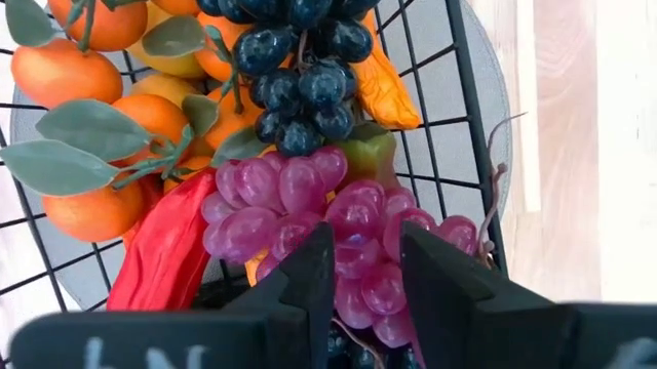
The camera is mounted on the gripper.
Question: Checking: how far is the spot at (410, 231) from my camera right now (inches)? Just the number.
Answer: 3.8

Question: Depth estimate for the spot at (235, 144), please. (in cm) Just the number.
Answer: 17.9

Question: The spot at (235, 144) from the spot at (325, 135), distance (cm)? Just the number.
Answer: 5.9

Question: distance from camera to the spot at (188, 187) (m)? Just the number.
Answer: 0.164

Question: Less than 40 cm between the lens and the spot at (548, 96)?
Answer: yes

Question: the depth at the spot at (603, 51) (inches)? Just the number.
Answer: 9.9

